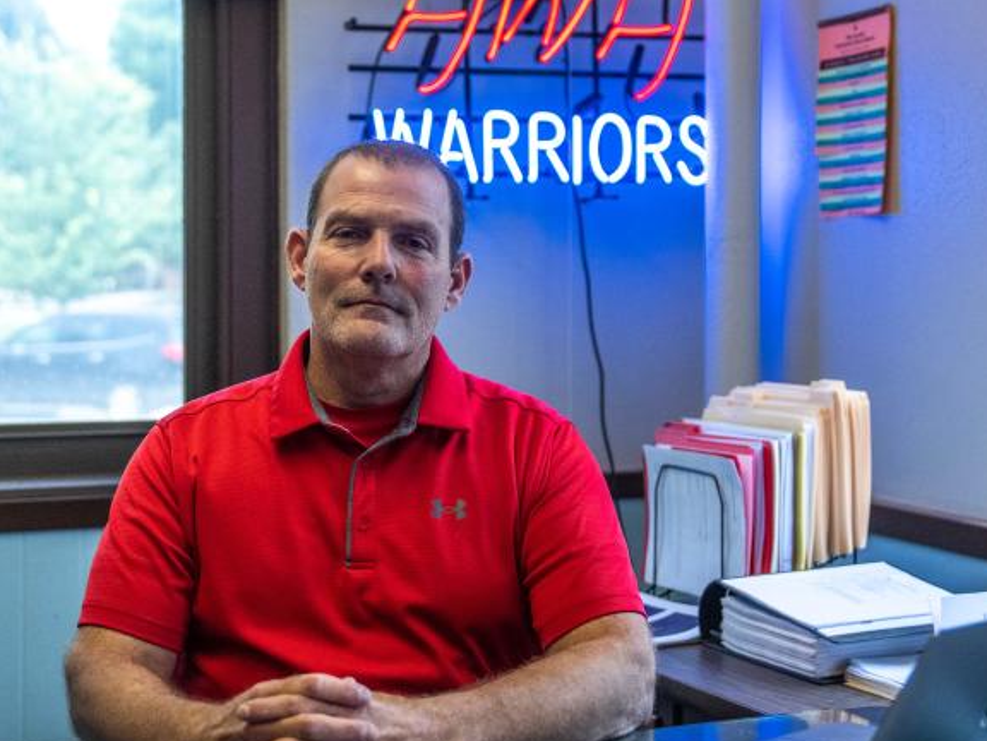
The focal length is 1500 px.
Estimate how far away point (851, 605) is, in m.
2.34
